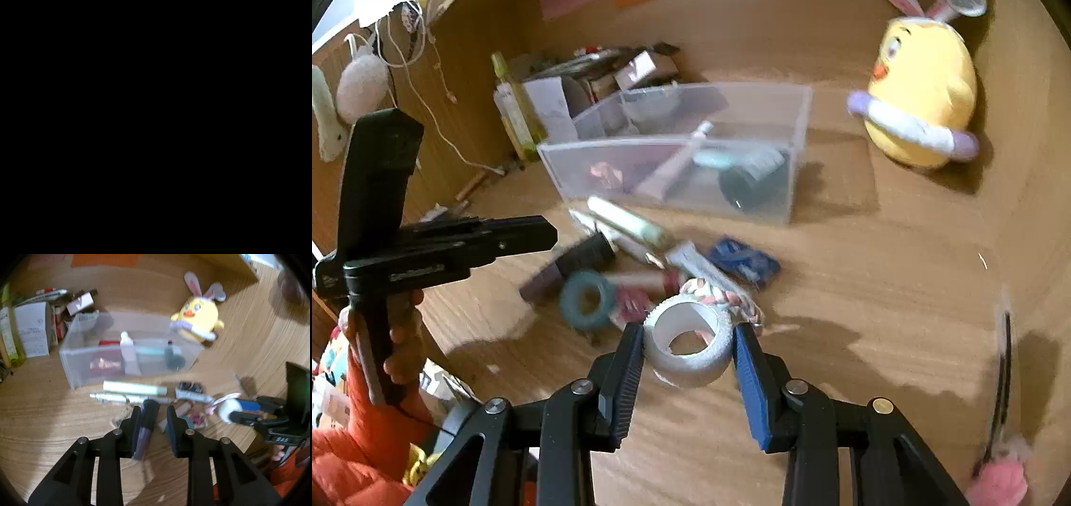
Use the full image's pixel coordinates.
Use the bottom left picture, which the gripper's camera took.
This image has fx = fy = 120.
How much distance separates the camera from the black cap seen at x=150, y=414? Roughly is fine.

The estimated depth of the black cap seen at x=150, y=414 from the camera is 15cm.

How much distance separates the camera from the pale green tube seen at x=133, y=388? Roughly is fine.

The estimated depth of the pale green tube seen at x=133, y=388 from the camera is 19cm.

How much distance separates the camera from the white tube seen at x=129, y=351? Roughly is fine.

The estimated depth of the white tube seen at x=129, y=351 from the camera is 17cm.

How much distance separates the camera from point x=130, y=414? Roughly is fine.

The estimated depth of point x=130, y=414 from the camera is 17cm.

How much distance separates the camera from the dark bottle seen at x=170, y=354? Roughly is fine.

The estimated depth of the dark bottle seen at x=170, y=354 from the camera is 21cm.

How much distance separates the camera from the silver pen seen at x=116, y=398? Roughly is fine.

The estimated depth of the silver pen seen at x=116, y=398 from the camera is 17cm.

